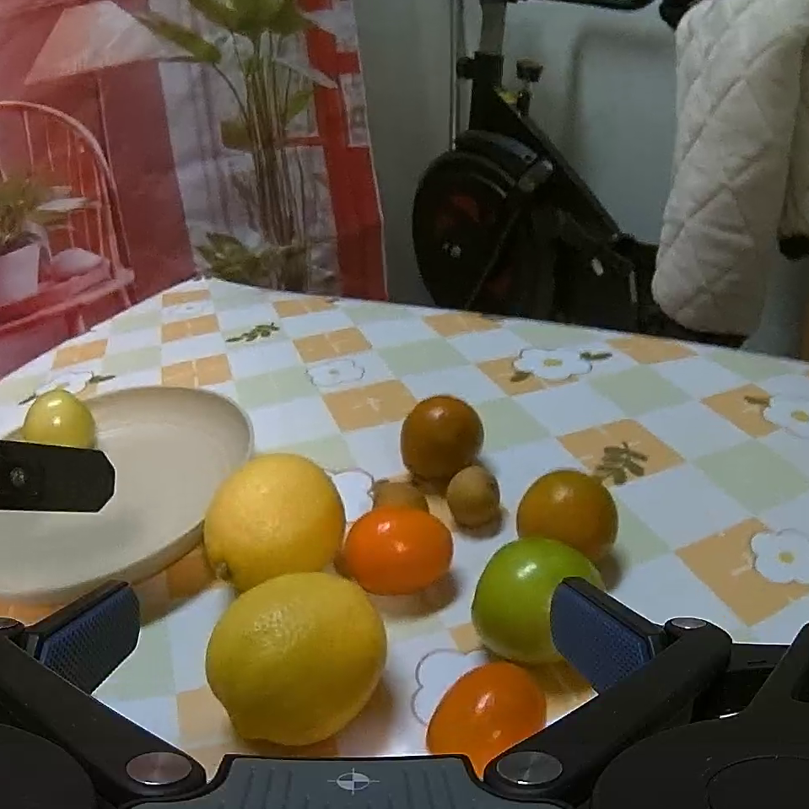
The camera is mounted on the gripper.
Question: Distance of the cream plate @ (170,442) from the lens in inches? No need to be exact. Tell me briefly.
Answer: Maybe 15 in.

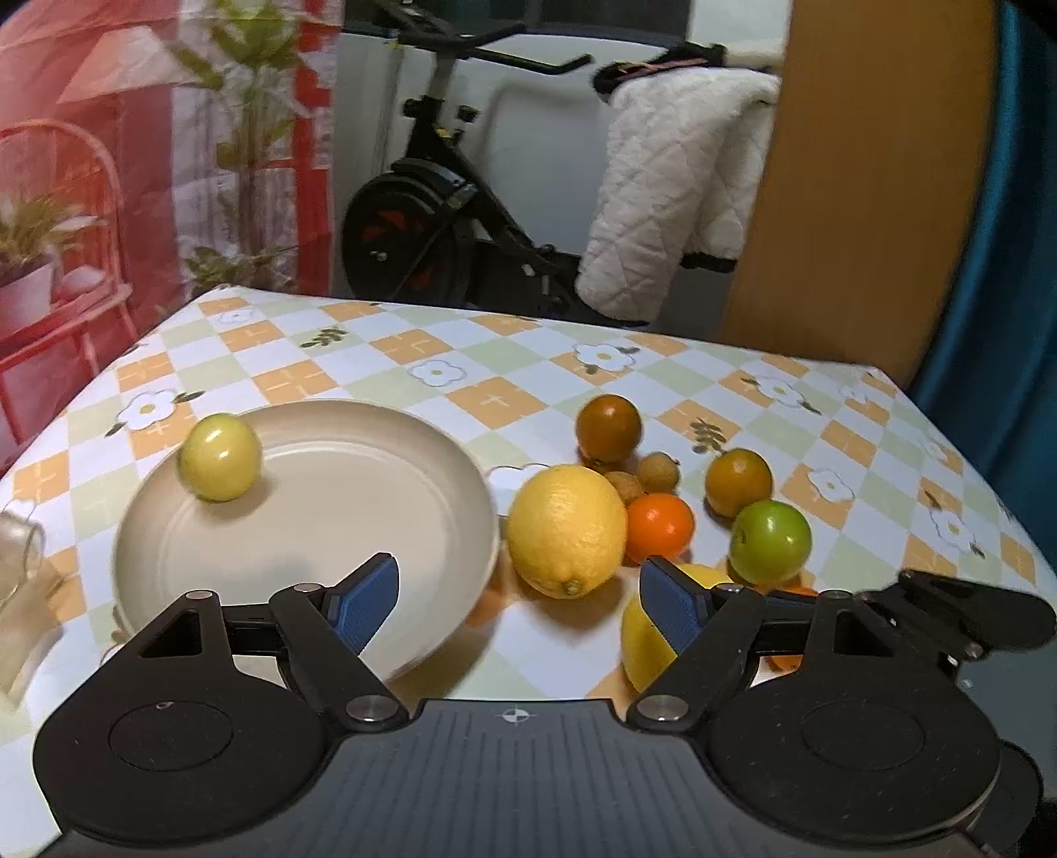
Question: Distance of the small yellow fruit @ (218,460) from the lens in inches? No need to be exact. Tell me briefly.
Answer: Maybe 9 in.

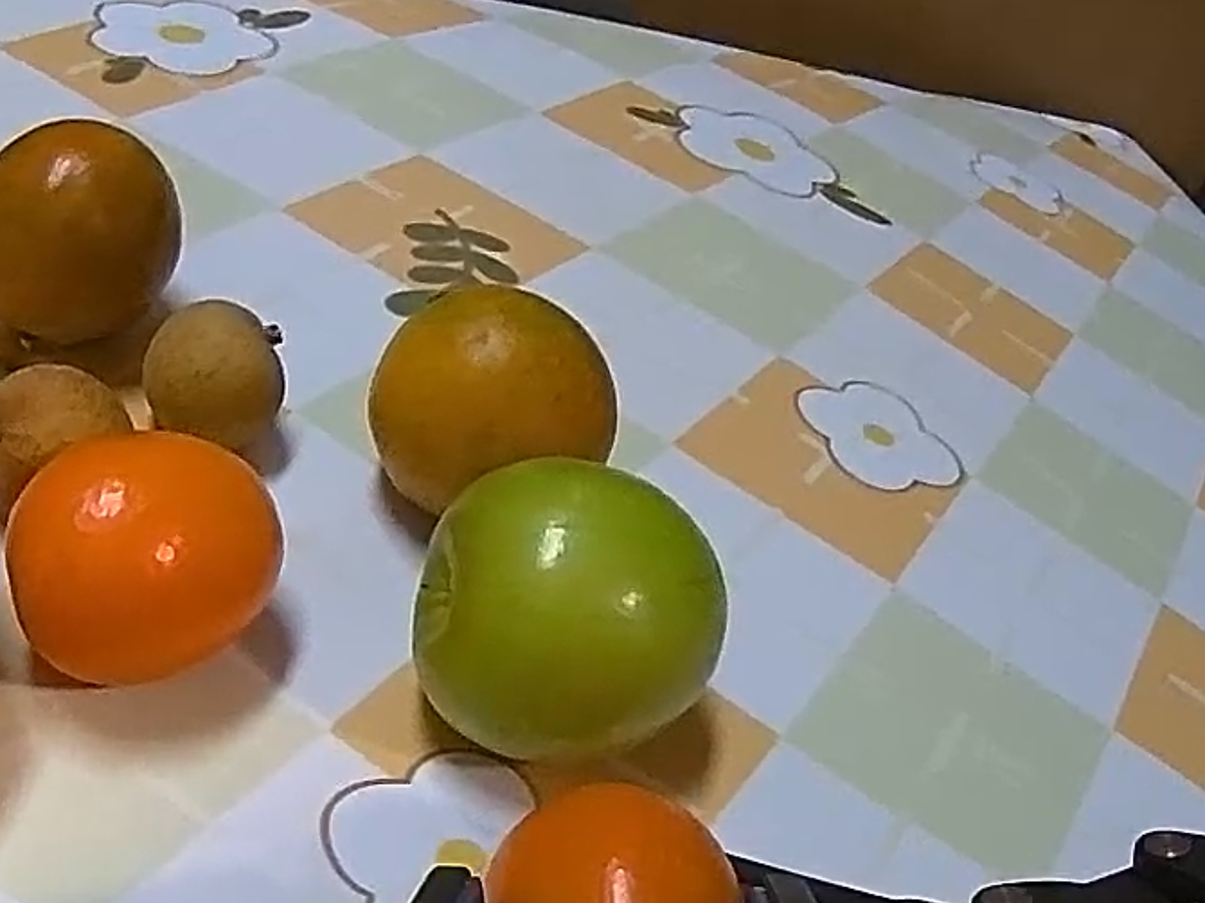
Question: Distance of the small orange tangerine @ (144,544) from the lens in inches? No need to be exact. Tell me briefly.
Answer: Maybe 7 in.

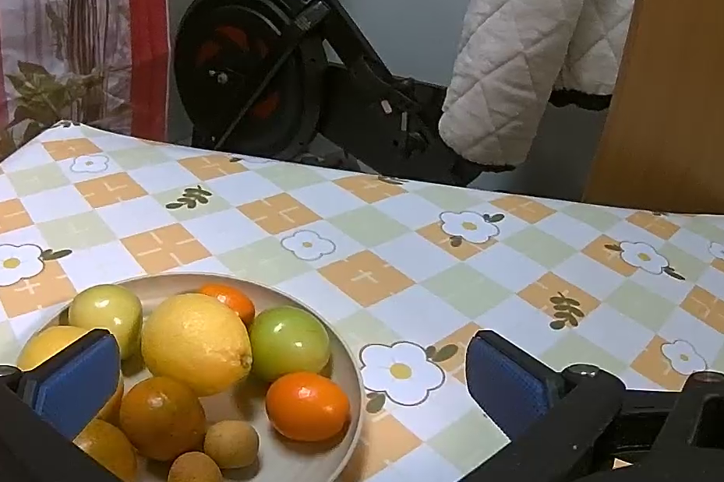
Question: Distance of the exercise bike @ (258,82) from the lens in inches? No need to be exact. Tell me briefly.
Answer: Maybe 54 in.

